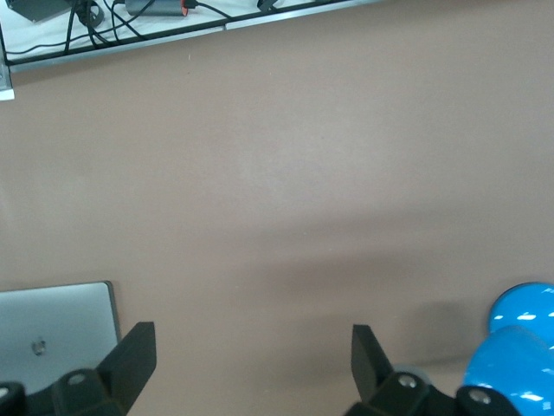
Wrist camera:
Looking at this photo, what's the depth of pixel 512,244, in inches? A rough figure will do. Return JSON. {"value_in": 21}
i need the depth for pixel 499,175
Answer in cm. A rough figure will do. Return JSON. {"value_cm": 52}
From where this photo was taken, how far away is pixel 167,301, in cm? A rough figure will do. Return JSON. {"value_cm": 59}
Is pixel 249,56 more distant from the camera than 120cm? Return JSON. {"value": false}
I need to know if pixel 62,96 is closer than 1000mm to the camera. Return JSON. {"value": true}
